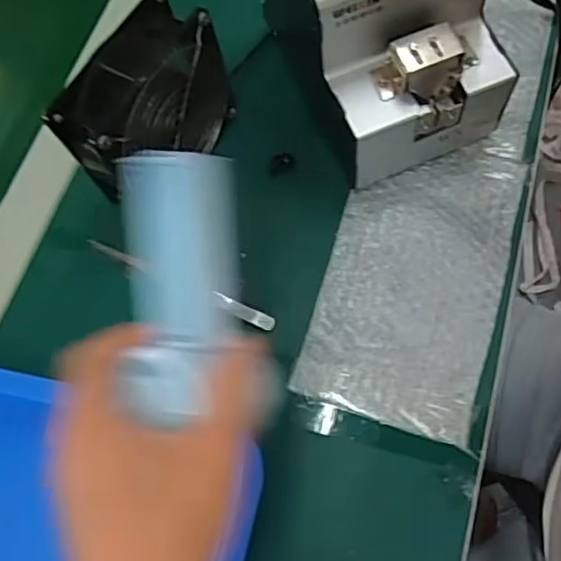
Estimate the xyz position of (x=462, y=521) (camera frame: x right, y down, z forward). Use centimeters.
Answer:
(11.6, 15.0, 38.1)

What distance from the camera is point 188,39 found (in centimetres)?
40.6

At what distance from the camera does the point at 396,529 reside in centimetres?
38.6

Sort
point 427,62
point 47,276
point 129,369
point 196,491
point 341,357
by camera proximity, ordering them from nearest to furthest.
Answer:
point 196,491, point 129,369, point 427,62, point 341,357, point 47,276

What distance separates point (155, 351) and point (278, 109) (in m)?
0.272

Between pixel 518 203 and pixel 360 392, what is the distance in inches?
7.30

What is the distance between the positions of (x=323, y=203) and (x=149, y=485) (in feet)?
0.916

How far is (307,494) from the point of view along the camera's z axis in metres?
0.398

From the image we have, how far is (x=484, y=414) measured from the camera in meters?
0.400

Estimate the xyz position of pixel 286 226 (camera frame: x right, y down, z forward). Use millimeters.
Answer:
(7, -43, 473)

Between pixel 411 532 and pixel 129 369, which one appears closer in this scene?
pixel 129 369

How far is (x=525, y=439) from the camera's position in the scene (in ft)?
1.814

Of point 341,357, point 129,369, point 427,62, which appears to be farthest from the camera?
point 341,357

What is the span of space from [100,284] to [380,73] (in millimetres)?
258

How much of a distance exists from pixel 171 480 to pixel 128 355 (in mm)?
68

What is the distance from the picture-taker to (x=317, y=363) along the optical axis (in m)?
0.422

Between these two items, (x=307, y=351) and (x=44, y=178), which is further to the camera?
(x=44, y=178)

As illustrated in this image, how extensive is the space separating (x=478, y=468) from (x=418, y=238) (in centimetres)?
16.3

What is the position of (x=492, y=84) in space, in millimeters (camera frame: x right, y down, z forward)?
(144, -133, 393)

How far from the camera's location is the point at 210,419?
10.90 inches

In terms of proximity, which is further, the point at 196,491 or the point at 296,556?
the point at 296,556

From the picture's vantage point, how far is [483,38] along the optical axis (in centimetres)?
40.1

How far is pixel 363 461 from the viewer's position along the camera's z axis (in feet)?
1.319
